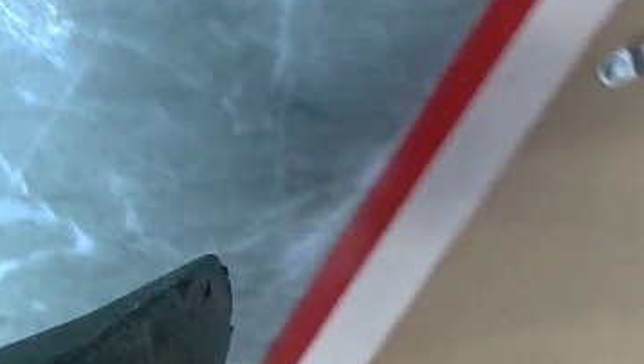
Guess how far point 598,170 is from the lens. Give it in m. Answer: 0.189 metres
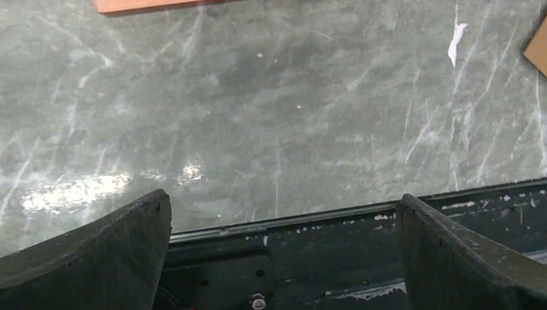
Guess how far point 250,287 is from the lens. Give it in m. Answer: 0.312 metres
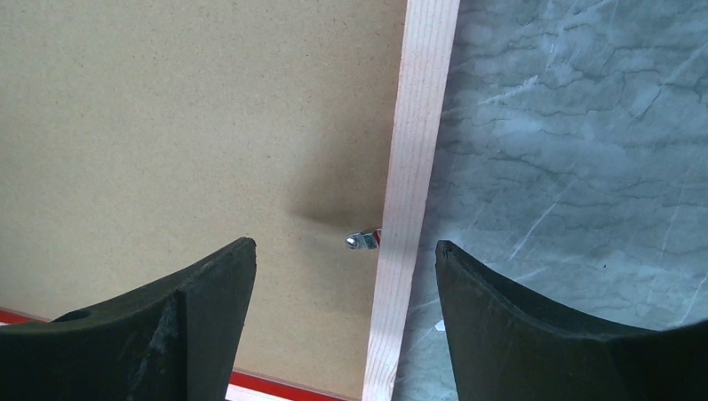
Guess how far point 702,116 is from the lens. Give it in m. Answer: 0.127 metres
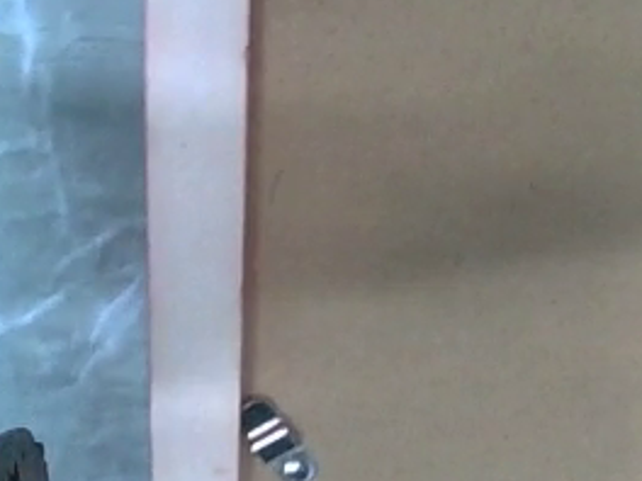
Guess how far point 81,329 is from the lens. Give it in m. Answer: 0.201 metres
